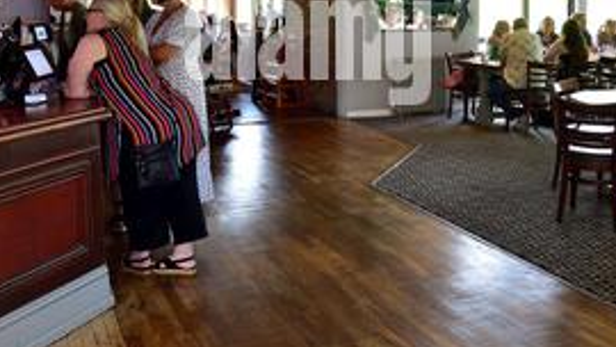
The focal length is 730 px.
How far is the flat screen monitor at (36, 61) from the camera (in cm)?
376.6
